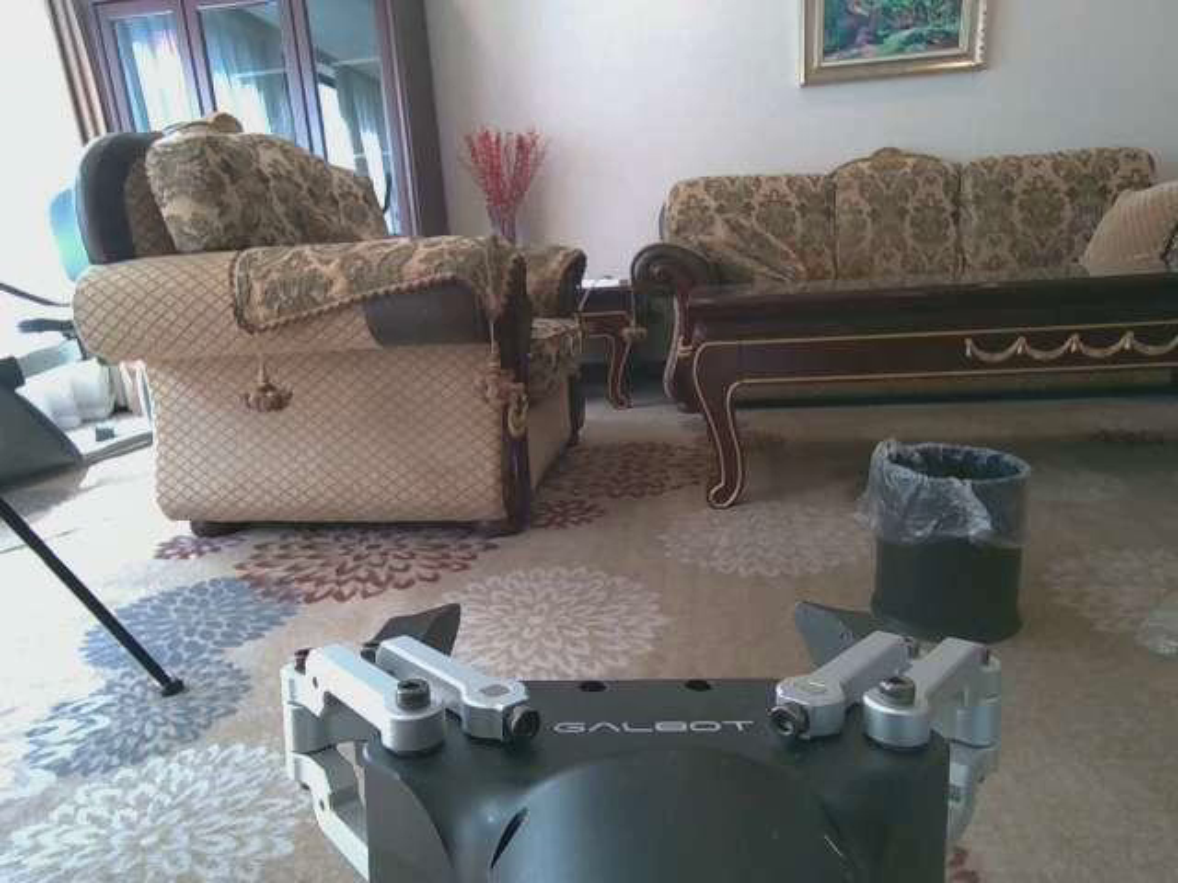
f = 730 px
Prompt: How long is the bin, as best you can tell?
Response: The longest side of the bin is approximately 0.32 m.

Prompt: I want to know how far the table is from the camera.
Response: The camera is separated from the table by 1.61 m.

